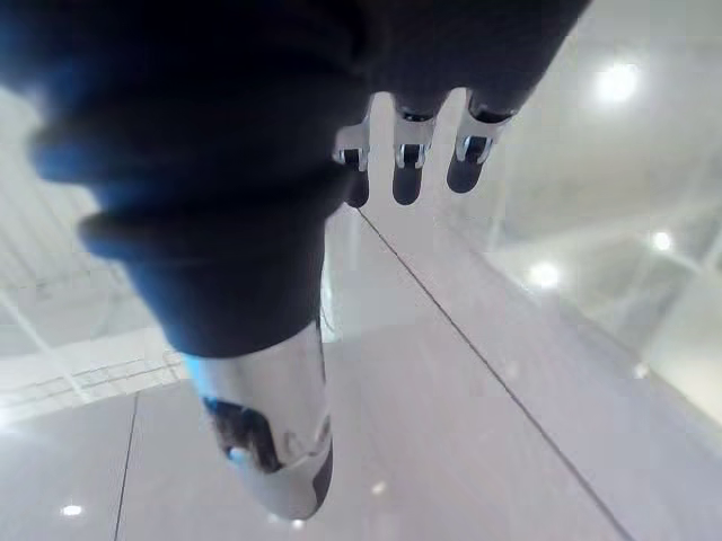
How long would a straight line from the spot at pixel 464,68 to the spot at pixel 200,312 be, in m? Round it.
~0.07 meters
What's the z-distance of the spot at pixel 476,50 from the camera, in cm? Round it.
~6 centimeters
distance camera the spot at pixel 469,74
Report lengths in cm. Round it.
~7 centimeters
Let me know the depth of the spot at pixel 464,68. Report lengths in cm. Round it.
~7 centimeters
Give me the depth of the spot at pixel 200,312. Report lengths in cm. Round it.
~6 centimeters
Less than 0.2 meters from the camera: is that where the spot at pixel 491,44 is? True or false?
true
